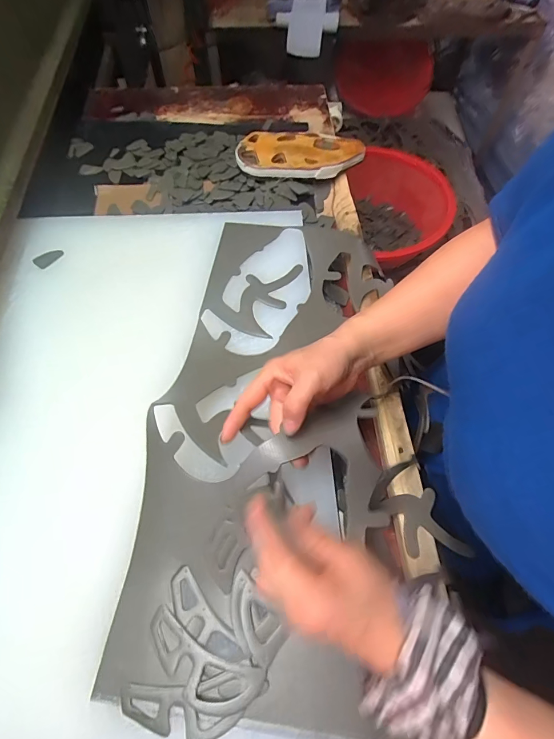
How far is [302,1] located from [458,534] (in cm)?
166.7

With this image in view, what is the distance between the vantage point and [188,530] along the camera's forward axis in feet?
1.11

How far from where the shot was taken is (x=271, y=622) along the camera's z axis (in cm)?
31.3

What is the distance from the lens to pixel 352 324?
353mm

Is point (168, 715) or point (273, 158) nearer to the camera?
point (168, 715)

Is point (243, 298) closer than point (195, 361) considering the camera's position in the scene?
No

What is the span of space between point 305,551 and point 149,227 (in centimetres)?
46.9

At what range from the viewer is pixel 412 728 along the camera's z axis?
21.9 centimetres

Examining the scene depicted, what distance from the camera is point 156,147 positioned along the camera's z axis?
66.3 cm

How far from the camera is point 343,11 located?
4.148ft

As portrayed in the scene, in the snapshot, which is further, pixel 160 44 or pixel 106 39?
pixel 160 44

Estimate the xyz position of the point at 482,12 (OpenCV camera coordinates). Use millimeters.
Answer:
(705, -1223, 1294)

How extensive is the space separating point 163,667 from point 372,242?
0.97 meters

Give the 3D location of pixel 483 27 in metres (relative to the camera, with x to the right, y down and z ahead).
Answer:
(0.727, -1.206, 1.332)

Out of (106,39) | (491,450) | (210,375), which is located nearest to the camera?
(491,450)

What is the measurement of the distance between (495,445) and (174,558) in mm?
276

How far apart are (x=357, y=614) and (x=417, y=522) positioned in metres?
0.17

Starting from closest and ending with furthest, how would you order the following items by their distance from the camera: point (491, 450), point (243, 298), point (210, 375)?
point (491, 450)
point (210, 375)
point (243, 298)

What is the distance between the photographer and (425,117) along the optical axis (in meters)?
1.42

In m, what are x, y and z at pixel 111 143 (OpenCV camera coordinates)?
(-0.292, -0.398, 0.665)

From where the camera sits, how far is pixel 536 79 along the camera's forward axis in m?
1.54

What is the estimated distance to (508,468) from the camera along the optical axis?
0.21 metres

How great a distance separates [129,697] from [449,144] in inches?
66.94
